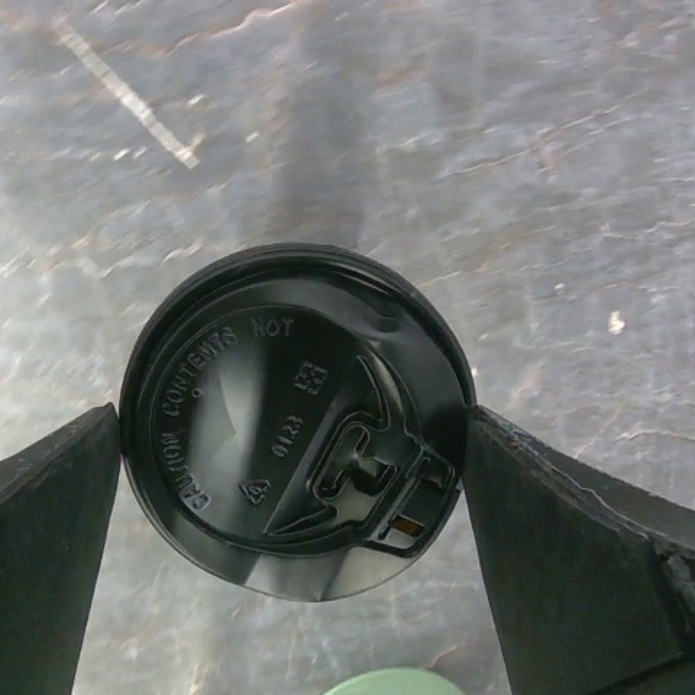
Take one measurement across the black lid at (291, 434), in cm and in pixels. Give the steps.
Physical span ≈ 8.2 cm
Edges: (269, 592), (318, 247)
Span in the image = √((318 - 269)² + (592 - 247)²) = 348 px
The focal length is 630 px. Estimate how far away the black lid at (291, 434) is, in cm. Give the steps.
Depth = focal length · physical span / span in the image = 630 · 8.2 / 348 = 14.8 cm
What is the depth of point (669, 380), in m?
0.298
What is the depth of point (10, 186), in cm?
23.4
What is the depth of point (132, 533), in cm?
27.5
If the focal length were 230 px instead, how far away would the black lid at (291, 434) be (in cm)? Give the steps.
Depth = focal length · physical span / span in the image = 230 · 8.2 / 348 = 5.4 cm
